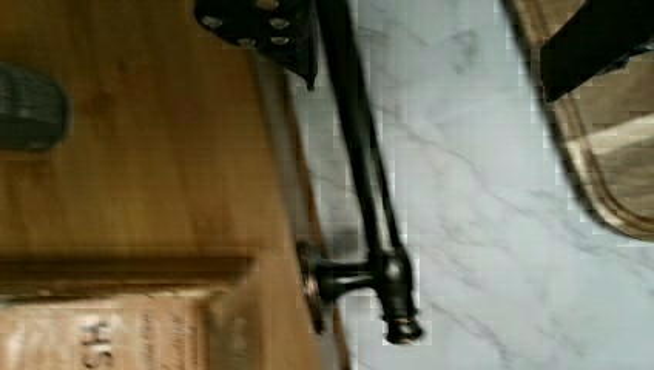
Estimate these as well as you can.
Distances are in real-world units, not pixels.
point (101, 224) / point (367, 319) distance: 20.7 cm
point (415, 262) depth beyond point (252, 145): 12.5 cm
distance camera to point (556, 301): 35.6 cm
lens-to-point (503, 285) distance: 35.8 cm
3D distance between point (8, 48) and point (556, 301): 38.4 cm
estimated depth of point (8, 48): 24.3 cm
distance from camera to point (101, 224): 24.5 cm
